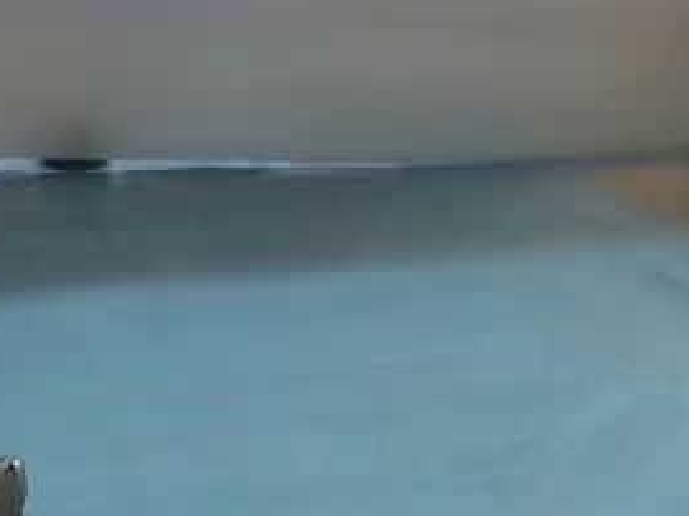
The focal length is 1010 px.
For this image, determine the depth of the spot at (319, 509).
0.314 metres.
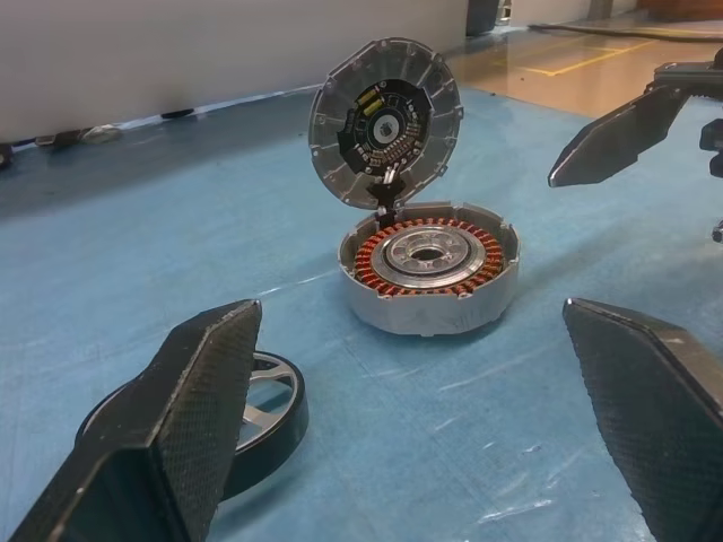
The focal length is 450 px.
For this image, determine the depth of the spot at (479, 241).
0.240 metres.
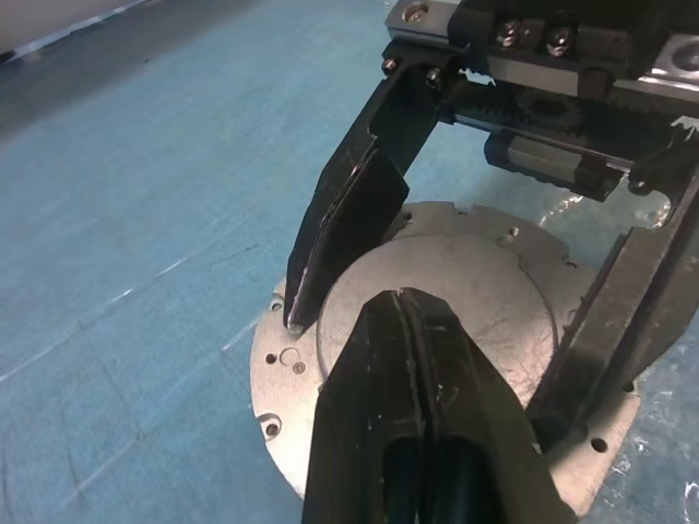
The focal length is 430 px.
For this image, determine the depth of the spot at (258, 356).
0.118 metres.
